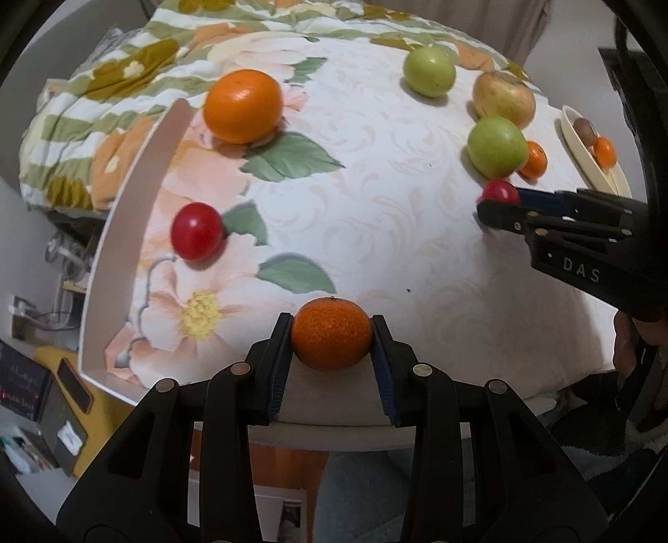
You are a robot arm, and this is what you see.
To slide the tomato located at x=500, y=192 to the horizontal centre of the photo, which way should it move, left or right? Return JSON.
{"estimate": "left"}
If I drag the tomato located at x=500, y=192 straight away from the small mandarin located at x=332, y=333, which way does it move in the image, right or left? Return JSON.
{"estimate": "right"}
